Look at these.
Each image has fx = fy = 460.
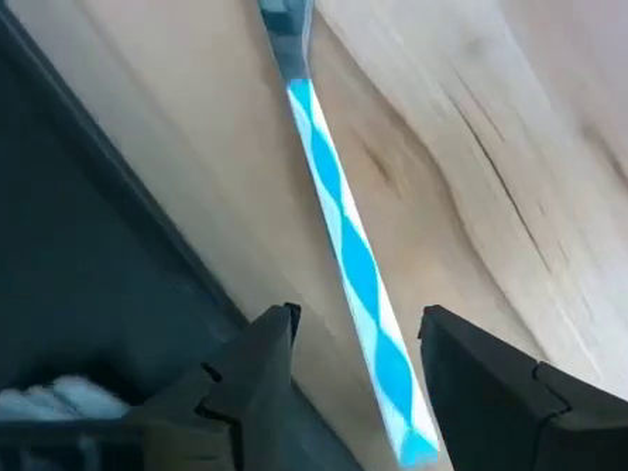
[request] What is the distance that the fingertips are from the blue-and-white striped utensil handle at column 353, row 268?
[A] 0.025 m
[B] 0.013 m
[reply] [A]
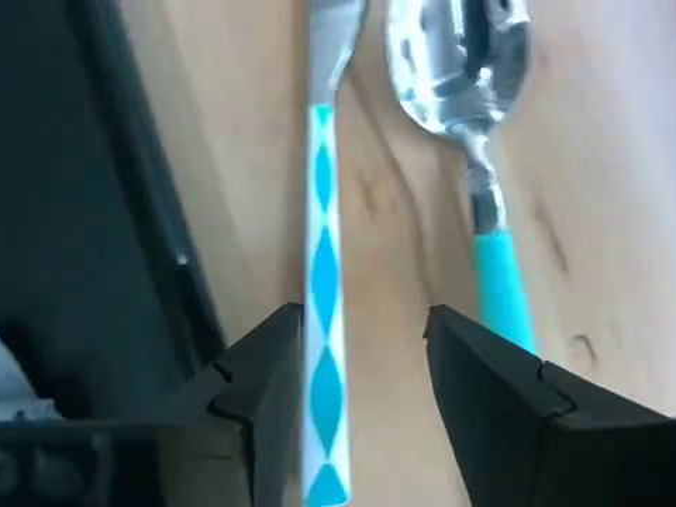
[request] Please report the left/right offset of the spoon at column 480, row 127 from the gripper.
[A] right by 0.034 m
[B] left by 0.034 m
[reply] [A]
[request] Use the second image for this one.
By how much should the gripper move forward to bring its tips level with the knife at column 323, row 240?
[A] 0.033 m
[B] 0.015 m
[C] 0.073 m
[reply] [A]
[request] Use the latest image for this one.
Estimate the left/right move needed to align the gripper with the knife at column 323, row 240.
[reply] left by 0.013 m
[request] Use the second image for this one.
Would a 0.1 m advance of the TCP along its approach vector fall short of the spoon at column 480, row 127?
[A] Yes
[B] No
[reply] [B]
